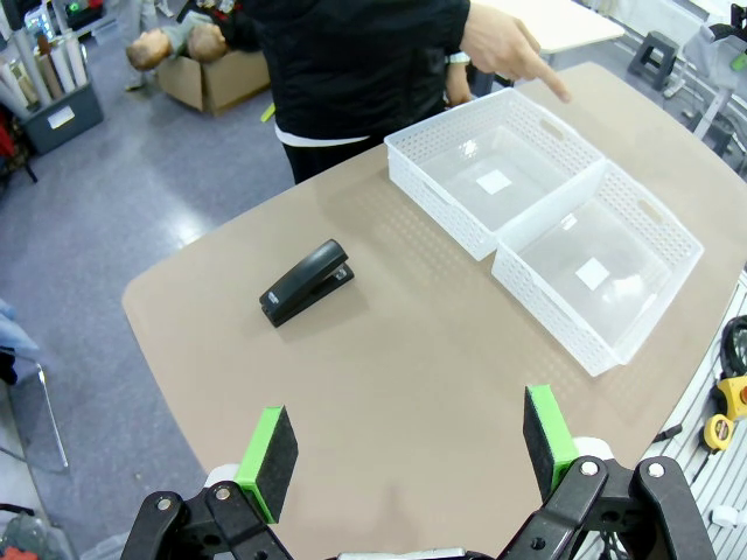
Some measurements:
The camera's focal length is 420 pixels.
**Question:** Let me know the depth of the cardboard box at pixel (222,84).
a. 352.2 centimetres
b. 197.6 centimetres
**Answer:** b

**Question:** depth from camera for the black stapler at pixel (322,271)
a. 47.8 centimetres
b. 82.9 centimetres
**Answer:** a

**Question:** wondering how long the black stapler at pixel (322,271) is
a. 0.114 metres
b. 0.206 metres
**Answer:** a

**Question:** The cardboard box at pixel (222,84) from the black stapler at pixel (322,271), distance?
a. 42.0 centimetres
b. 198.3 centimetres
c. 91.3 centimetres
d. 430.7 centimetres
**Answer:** b

